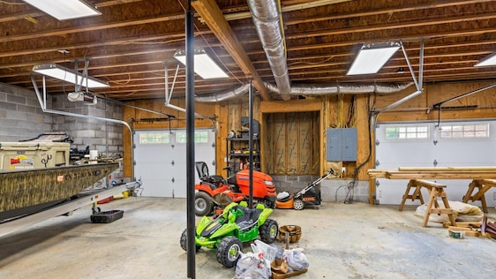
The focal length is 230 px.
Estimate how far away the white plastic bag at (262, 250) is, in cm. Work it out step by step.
Edge pixels: (250, 244), (277, 255)
True span: about 29.5 cm
Span in pixels = sqrt((277 - 250)^2 + (255 - 244)^2) = 29 px
Distance from the camera = focal length * true span / span in pixels = 230 * 29.5 / 29 = 234.0 cm
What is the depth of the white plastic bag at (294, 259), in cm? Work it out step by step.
Edge pixels: (283, 257), (307, 257)
True span: about 23.0 cm
Span in pixels = 307 - 283 = 24 px
Distance from the camera = focal length * true span / span in pixels = 230 * 23.0 / 24 = 220.4 cm
